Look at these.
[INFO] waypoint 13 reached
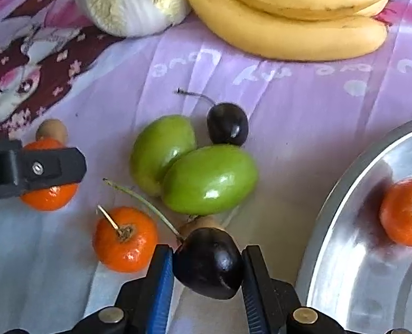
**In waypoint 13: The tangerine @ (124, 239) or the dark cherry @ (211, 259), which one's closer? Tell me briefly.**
The closer one is the dark cherry.

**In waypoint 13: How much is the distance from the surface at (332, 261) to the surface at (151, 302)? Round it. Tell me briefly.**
It's about 10cm.

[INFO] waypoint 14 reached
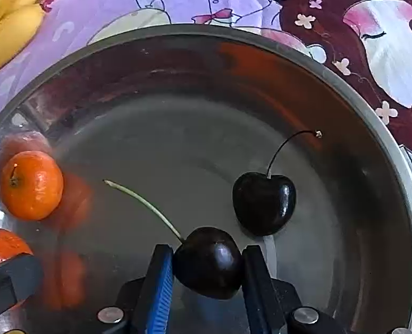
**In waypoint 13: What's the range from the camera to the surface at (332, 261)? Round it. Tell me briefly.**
The camera is 14cm from the surface at (332, 261).

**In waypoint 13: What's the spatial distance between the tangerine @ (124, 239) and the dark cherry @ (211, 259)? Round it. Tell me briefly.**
It's about 7cm.

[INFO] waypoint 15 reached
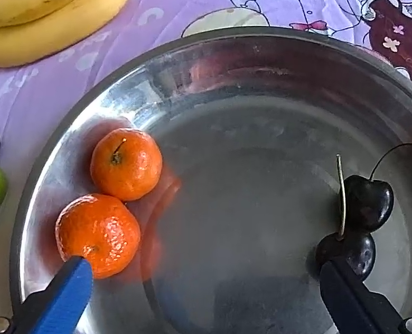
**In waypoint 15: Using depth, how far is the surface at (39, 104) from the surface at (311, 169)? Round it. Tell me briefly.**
~19cm

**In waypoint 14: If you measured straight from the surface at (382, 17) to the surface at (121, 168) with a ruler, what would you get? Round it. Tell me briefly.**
About 19cm.

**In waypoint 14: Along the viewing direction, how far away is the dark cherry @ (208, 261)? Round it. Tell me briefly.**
Depth: 11cm.

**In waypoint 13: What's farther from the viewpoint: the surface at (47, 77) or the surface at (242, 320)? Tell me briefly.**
Farther: the surface at (47, 77)

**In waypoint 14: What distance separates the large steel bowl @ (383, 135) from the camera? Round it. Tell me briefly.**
That's 12cm.

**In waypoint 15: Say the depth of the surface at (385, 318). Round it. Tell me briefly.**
I'd estimate 7cm.

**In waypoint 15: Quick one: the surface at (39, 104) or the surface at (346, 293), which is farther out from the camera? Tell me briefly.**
The surface at (39, 104), by depth.

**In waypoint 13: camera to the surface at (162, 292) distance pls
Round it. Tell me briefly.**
9cm or so.

